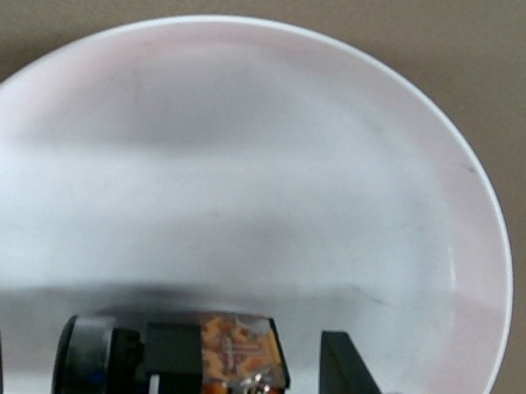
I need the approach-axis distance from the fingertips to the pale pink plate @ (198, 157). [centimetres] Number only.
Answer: 0.8
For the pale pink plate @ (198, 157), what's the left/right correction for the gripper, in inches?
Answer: right: 0.4
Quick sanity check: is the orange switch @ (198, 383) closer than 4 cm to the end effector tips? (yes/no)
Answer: yes
